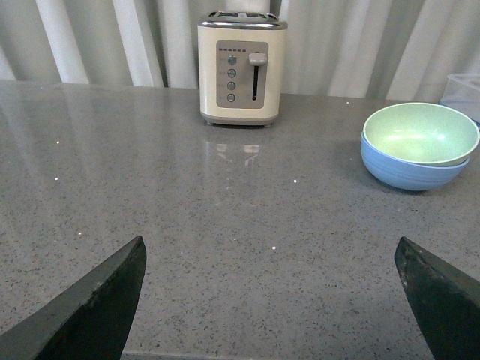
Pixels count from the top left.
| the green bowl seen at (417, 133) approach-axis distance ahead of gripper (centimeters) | 34.7 |
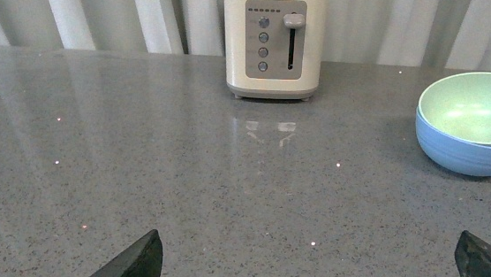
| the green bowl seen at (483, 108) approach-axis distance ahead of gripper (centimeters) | 34.6 |
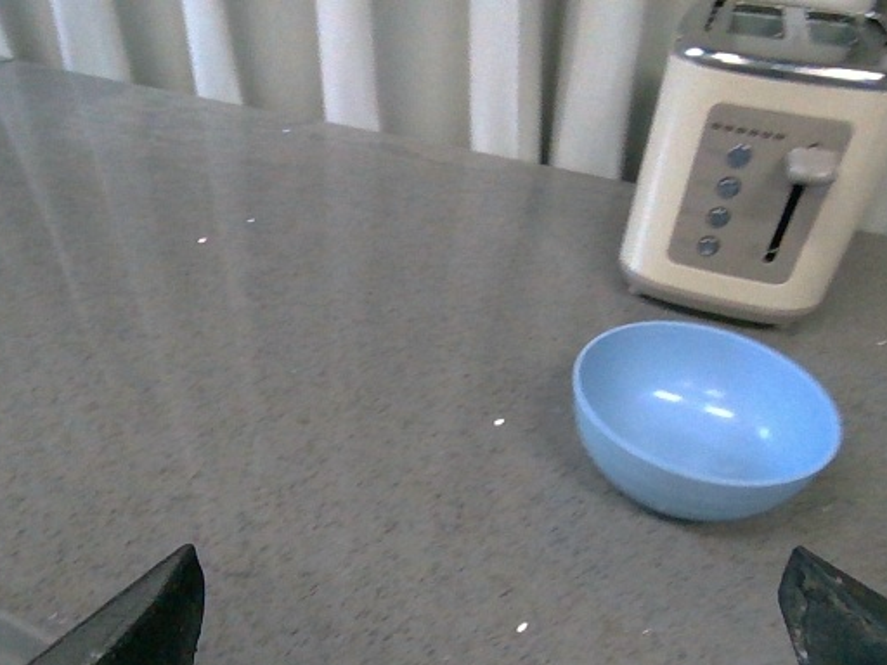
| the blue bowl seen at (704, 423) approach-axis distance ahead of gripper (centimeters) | 27.7 |
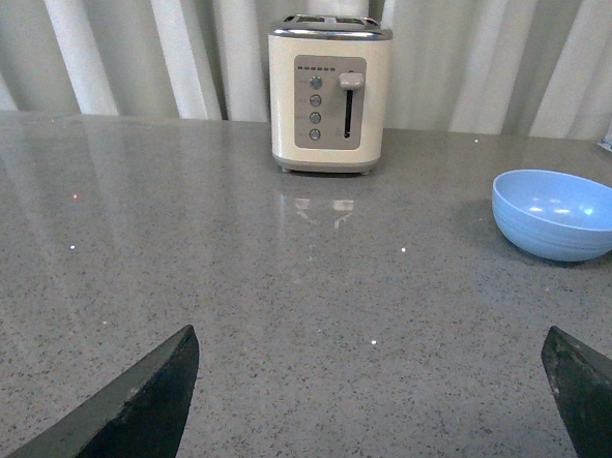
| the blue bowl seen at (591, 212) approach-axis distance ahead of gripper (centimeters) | 31.7 |
